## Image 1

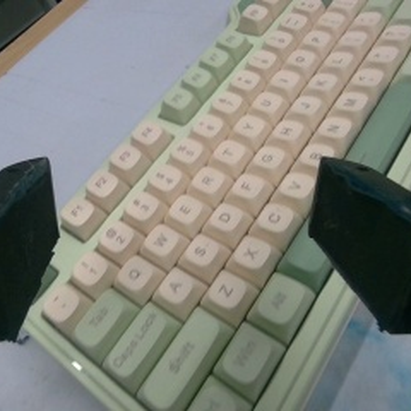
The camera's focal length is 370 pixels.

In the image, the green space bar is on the right.
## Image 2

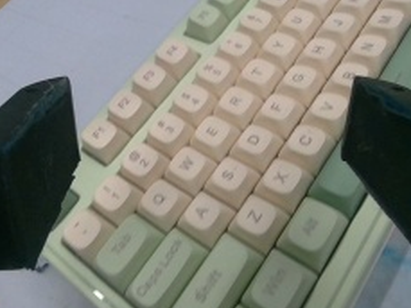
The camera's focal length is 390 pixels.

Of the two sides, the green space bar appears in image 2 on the right.
